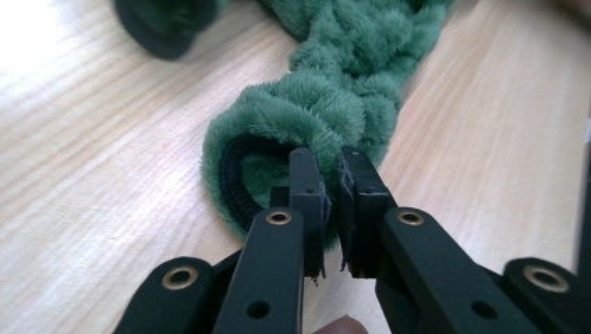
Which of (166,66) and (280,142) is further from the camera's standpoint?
(166,66)

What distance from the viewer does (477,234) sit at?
12.9 centimetres

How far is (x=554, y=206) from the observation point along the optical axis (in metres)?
0.152

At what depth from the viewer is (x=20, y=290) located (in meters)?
0.077

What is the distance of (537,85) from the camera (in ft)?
0.661

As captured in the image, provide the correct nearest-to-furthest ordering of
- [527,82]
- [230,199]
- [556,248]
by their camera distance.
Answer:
1. [230,199]
2. [556,248]
3. [527,82]

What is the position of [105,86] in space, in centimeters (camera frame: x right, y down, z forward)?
(-7.0, -2.9, 11.0)

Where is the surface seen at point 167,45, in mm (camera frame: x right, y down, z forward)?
(-54, -52, 129)

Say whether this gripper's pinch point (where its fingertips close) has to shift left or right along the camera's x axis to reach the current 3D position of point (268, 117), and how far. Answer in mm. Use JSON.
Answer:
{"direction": "left", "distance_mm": 19}

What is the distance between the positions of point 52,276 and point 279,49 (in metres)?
0.126

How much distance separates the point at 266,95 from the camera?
0.327 ft

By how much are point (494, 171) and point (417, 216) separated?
0.108m

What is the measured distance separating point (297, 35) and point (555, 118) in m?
0.172

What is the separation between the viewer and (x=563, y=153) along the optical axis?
0.573ft

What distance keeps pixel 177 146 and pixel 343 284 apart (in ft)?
0.246

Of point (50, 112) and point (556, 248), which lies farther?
point (556, 248)

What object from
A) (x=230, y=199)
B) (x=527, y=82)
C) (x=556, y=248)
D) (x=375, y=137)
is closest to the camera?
(x=230, y=199)

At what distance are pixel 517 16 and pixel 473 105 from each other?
0.446 feet

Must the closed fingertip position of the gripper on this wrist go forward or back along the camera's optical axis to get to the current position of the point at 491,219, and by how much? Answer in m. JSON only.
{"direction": "forward", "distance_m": 0.023}

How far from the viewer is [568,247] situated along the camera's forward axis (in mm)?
142

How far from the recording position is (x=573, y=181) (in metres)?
0.166

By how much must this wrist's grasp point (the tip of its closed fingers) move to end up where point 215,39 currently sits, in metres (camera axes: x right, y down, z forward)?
(-0.047, -0.065, 0.026)

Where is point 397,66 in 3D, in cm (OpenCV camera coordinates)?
(5.1, -4.9, 14.6)

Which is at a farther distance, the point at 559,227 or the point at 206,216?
the point at 559,227

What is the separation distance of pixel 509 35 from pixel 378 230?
23.2 centimetres

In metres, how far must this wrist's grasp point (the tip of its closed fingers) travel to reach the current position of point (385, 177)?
0.032

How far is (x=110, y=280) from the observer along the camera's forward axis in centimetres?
8.4
